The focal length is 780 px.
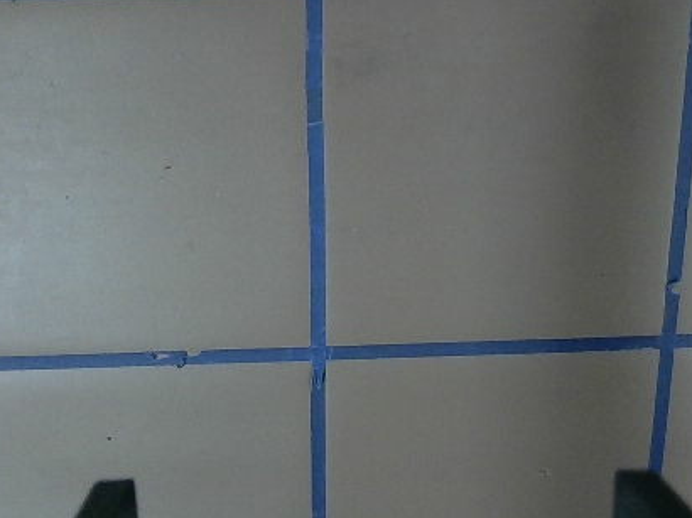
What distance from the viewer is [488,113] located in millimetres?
495

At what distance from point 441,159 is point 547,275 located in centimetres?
10.9

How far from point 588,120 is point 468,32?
9.7 centimetres

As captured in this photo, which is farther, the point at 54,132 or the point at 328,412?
the point at 328,412

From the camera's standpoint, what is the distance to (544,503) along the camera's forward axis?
58.1 cm

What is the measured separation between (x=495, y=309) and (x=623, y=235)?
98 millimetres

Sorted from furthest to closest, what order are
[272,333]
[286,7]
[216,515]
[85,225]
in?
[216,515] > [272,333] > [85,225] > [286,7]

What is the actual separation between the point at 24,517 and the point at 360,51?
39.7 centimetres

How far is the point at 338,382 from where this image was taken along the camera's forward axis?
54.2cm

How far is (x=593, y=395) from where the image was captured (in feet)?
1.833

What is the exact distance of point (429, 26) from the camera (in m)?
0.475

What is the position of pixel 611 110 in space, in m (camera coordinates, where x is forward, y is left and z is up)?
(0.500, -0.170, 0.095)

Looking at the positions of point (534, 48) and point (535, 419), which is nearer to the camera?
point (534, 48)

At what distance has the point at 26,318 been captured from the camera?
0.511 m

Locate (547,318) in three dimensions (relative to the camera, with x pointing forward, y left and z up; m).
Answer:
(0.539, -0.137, -0.040)

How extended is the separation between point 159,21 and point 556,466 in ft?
1.339

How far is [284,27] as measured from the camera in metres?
0.469

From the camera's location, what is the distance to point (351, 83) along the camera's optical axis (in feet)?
1.582

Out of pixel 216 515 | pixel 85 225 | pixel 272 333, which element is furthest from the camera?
pixel 216 515

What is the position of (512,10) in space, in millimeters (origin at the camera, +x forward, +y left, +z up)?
(476, -103, 153)

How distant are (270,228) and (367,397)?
0.137 meters

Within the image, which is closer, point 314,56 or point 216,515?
point 314,56

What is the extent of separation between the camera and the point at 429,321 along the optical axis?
0.533 metres
